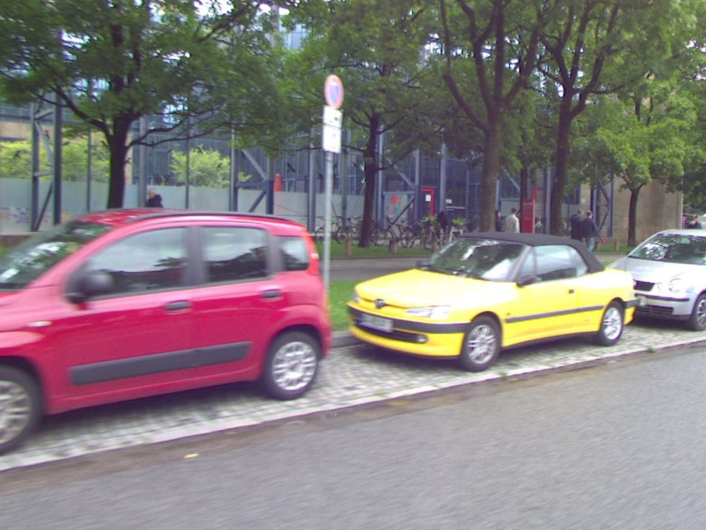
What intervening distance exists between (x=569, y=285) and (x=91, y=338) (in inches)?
214

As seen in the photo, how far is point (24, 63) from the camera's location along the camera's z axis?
17738mm

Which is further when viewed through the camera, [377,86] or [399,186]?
[399,186]

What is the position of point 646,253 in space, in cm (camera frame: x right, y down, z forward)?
(478, -19, 1117)

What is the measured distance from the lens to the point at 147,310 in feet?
16.7

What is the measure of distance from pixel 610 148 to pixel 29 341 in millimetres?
23647

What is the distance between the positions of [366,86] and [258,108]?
297 cm

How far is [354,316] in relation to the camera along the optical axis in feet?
25.9

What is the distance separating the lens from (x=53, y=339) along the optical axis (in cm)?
470

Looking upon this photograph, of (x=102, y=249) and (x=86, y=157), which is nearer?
(x=102, y=249)

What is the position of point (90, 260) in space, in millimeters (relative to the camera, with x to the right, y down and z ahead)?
(-1840, -35, 4984)

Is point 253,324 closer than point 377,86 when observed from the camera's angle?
Yes

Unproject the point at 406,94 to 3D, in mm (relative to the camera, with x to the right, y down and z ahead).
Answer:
(1582, -4810, 20228)

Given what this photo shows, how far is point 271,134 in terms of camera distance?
2057 centimetres

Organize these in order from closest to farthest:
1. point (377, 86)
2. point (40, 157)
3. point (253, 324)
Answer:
point (253, 324) → point (377, 86) → point (40, 157)

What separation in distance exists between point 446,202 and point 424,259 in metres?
27.2

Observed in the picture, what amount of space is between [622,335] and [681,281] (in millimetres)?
1587

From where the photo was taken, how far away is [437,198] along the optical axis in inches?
1411

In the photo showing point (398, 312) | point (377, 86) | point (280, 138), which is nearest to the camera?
point (398, 312)

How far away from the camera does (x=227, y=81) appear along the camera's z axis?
1405cm

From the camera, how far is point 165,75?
14715mm

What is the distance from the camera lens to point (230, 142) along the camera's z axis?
24010 millimetres

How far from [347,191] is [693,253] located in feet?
72.2
